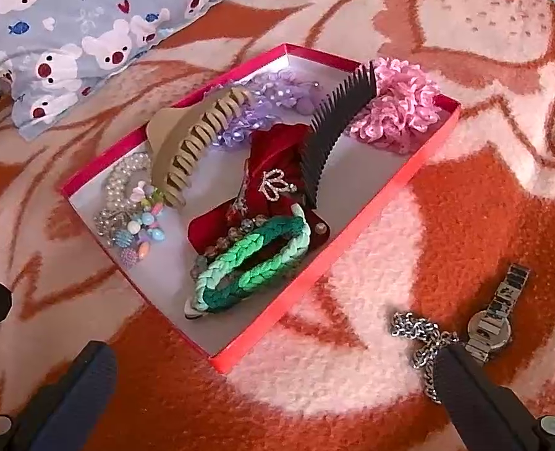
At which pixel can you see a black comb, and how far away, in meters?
[335, 126], 0.287 meters

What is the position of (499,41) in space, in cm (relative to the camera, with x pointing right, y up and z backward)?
(27.3, 22.9, -37.2)

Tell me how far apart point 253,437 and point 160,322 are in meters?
0.094

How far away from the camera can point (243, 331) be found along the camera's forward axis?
0.628 ft

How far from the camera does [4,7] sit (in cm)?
34.2

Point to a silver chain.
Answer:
(421, 343)

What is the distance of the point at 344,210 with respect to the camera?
0.266 metres

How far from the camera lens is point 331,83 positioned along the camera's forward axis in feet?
1.215

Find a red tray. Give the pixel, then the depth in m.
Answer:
(277,306), 0.205 m

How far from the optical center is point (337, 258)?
241mm

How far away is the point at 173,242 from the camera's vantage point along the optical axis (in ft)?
0.877

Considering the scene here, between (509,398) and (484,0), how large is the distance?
1.667 ft

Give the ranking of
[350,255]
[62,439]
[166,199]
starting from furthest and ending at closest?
[166,199], [350,255], [62,439]

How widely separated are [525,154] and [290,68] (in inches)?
10.26

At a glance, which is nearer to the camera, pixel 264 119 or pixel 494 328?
pixel 494 328

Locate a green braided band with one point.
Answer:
[248,267]

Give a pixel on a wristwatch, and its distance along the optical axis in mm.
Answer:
[496,314], 210 mm

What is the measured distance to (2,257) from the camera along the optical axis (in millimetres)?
292

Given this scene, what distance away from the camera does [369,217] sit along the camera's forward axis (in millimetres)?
249

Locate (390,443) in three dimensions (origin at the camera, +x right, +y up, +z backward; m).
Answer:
(0.061, -0.116, -0.173)

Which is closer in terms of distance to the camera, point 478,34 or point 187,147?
point 187,147
